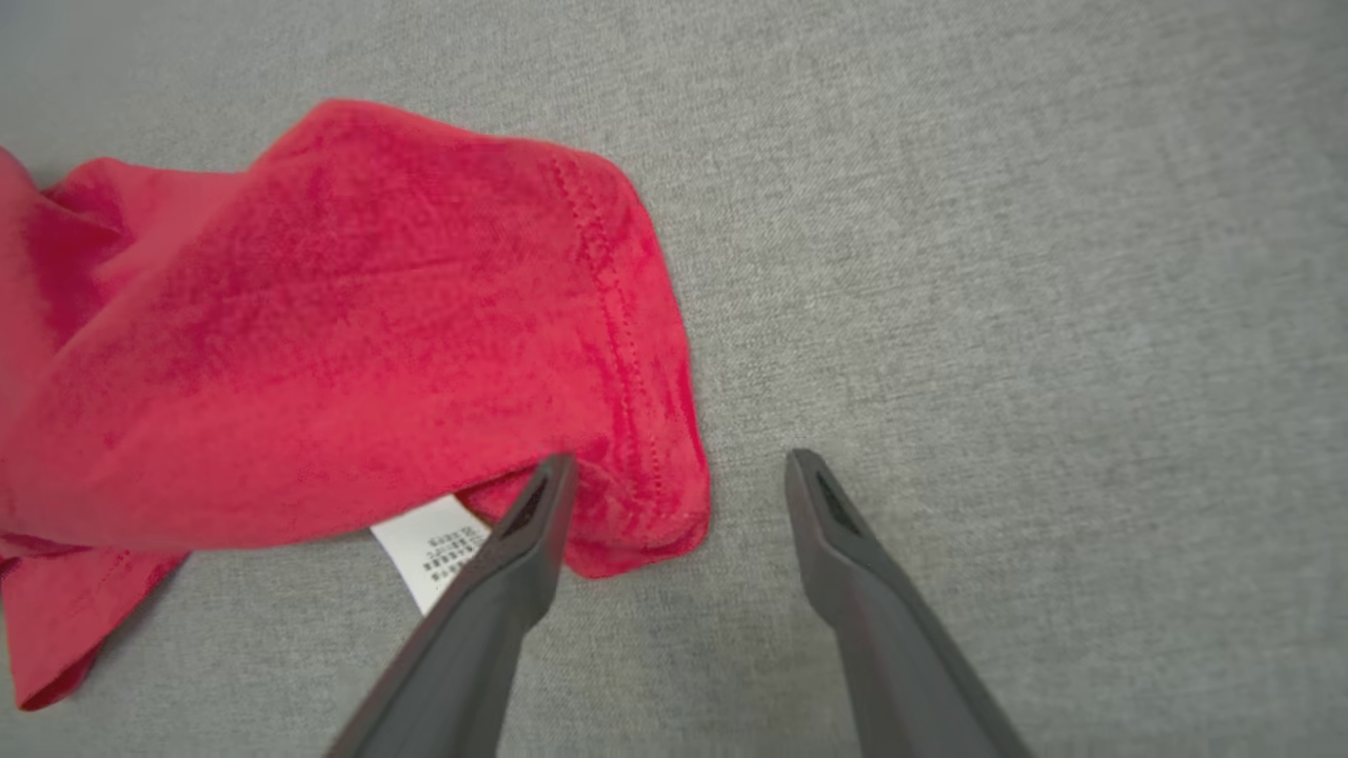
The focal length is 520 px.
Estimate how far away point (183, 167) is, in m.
0.174
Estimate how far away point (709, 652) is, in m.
0.107
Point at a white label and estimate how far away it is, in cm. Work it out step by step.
Position in the image: (428, 549)
Edges: (398, 571), (481, 520)
Span in the image = sqrt((481 - 398)**2 + (571 - 520)**2) = 97 px
True span ~ 2.2 cm
Depth = focal length * true span / span in the image = 520 * 2.2 / 97 = 11.8 cm
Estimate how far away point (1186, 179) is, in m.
0.094
